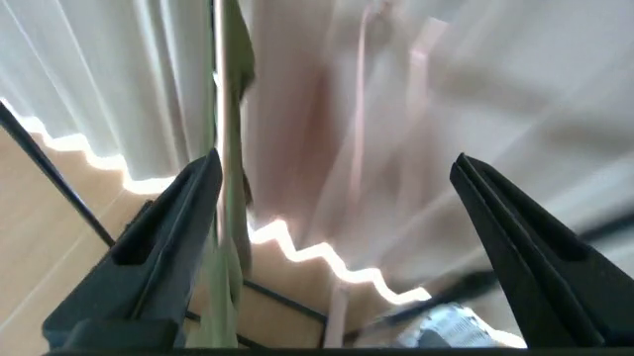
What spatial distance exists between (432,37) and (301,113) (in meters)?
0.259

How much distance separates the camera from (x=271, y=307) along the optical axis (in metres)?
1.044

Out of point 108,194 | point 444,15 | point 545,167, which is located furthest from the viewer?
point 108,194

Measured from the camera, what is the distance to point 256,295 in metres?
1.048

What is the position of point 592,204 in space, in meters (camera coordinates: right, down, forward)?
(0.520, 0.051, 0.592)

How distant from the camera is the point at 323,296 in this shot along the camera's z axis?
1.099 m

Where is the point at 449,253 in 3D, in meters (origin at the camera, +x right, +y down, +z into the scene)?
(0.371, 0.211, 0.881)

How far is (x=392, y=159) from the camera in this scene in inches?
24.31

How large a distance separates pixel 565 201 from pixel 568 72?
12.43 inches

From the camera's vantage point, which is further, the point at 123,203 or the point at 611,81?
the point at 123,203

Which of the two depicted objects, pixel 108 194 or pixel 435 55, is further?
pixel 108 194

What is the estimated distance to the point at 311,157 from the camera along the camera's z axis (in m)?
0.682

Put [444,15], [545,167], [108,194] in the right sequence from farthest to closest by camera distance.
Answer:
[108,194] → [545,167] → [444,15]

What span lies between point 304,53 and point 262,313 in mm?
840

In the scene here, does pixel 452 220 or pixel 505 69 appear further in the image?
pixel 452 220

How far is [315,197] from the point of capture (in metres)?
0.807

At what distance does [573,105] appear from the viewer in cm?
43.1

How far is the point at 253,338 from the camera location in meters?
0.989

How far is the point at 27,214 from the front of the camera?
96.9 centimetres

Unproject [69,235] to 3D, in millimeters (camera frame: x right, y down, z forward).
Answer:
(-743, 180, 967)

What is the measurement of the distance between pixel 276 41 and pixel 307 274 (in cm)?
84.2

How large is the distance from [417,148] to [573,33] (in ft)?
0.877

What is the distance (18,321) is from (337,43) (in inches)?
43.22
